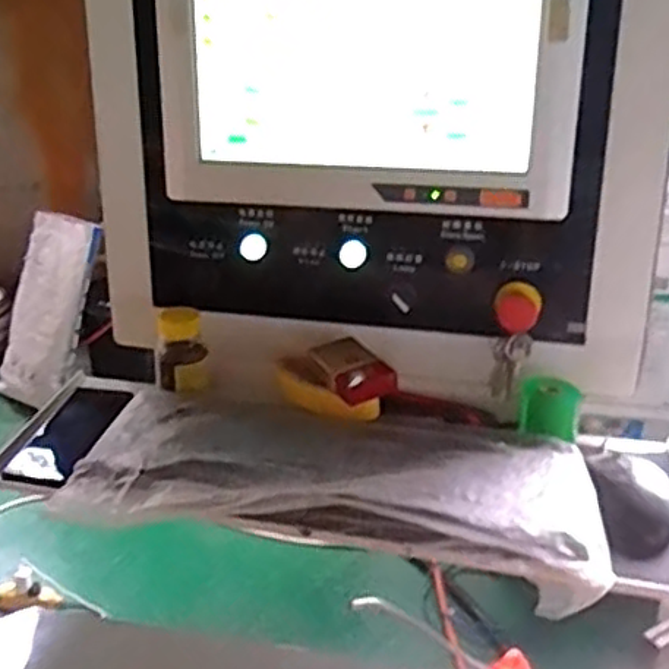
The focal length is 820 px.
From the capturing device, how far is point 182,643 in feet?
2.48

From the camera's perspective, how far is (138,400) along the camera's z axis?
850 millimetres

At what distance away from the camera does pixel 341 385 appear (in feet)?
2.74

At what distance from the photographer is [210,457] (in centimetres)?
75.5

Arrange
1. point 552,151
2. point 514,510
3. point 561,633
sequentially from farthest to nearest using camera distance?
point 561,633 > point 552,151 > point 514,510

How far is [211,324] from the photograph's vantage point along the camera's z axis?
877mm

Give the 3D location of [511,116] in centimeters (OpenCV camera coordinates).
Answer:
(17.0, -21.0, 78.6)

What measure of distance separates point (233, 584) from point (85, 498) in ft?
5.09

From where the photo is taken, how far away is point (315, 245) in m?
0.87

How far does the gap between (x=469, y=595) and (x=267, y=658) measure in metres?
1.43

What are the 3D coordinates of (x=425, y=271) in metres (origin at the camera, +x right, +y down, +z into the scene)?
(0.093, -0.066, 0.854)

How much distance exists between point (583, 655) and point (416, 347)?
1.34 metres

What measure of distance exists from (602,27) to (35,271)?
2.19 metres

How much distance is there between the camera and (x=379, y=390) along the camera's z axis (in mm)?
828

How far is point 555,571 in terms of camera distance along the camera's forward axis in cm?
66.8

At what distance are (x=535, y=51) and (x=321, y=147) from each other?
0.23 meters

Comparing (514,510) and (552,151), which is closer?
(514,510)

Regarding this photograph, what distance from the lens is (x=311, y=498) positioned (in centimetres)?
69.8

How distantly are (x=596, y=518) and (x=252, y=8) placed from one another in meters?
0.56

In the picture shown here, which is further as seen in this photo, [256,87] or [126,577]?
[126,577]

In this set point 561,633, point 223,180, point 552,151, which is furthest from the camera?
point 561,633

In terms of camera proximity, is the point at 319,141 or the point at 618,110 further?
the point at 319,141

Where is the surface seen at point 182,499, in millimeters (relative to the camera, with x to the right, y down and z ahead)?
(-131, 139, 707)
